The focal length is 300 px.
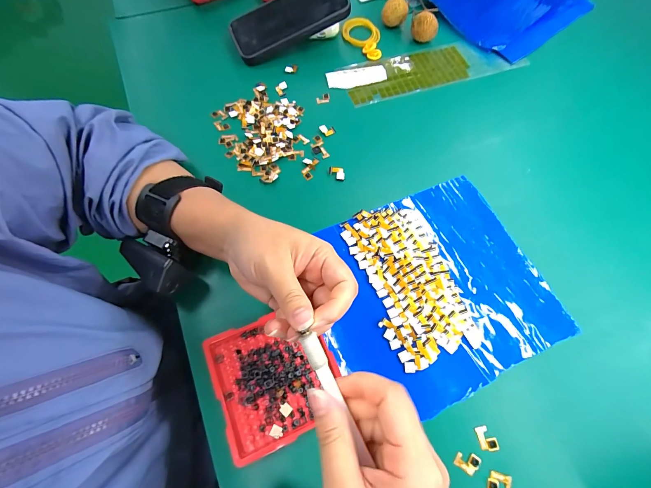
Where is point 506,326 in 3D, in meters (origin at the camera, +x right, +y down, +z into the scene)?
(0.172, 0.079, 0.288)

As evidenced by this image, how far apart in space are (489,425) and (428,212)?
204 millimetres

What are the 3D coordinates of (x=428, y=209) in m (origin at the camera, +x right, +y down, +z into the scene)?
(0.113, -0.038, 0.332)

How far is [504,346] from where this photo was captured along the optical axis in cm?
27.9

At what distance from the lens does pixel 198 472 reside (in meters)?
0.30

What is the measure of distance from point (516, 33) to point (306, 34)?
306mm

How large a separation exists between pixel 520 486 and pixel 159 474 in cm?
28.7

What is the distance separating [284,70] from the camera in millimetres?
406

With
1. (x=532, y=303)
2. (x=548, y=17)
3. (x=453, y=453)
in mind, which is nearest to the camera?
(x=453, y=453)

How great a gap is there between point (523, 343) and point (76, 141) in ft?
1.43

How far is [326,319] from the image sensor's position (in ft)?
0.61

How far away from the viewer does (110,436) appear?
0.660 feet

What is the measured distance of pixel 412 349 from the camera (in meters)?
0.27

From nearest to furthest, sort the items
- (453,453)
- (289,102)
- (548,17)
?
(453,453), (289,102), (548,17)

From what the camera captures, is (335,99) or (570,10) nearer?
(335,99)

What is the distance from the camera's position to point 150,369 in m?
0.25

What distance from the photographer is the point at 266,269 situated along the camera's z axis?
201 mm

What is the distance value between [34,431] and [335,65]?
470 millimetres

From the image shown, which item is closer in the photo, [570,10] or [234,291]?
[234,291]

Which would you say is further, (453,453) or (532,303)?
(532,303)

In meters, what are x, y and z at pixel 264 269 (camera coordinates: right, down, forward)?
(-0.041, 0.017, 0.202)

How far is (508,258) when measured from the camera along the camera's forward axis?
316 millimetres

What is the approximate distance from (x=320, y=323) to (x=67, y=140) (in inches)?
10.07
